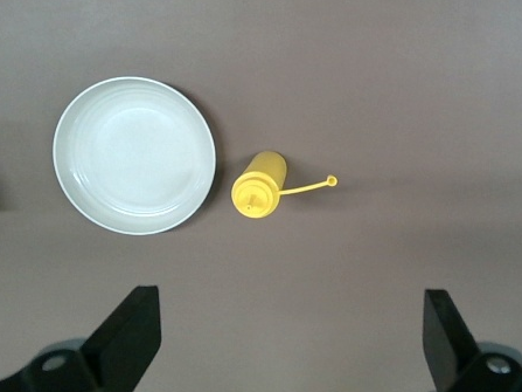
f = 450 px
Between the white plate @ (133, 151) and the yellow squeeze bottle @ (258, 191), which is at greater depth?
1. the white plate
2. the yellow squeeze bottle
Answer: 1
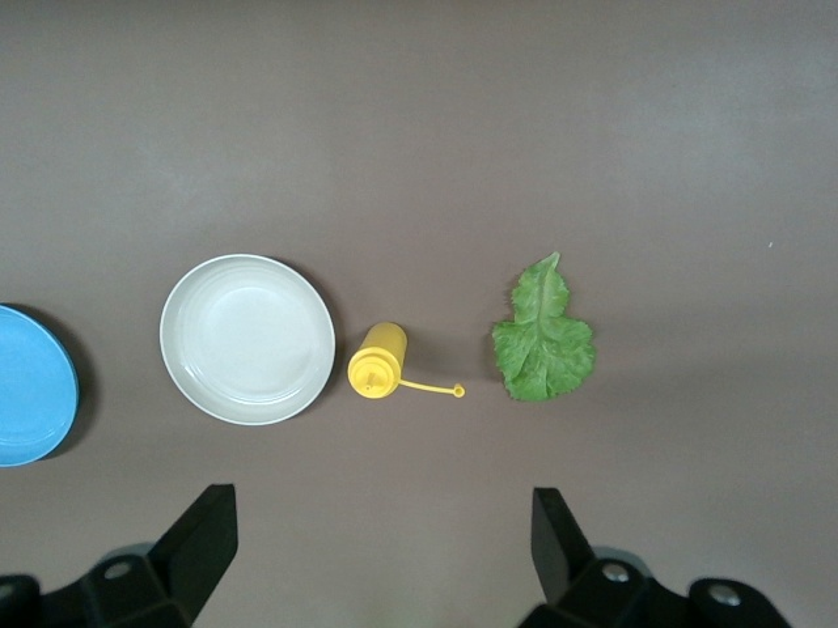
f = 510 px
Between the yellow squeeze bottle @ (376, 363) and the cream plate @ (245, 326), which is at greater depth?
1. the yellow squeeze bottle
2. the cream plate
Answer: 2
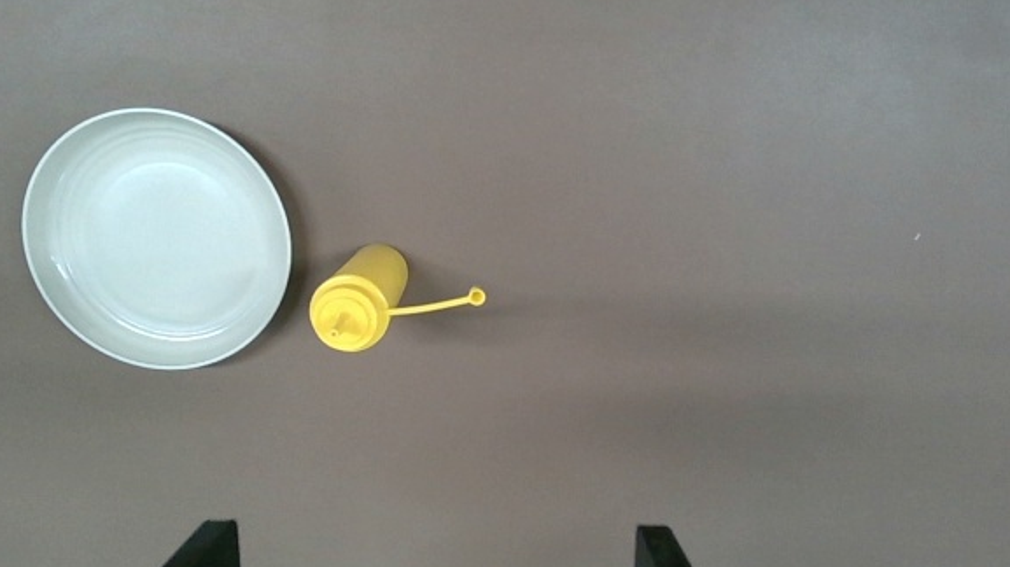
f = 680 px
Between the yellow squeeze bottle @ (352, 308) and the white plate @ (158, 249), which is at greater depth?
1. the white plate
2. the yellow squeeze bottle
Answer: 1
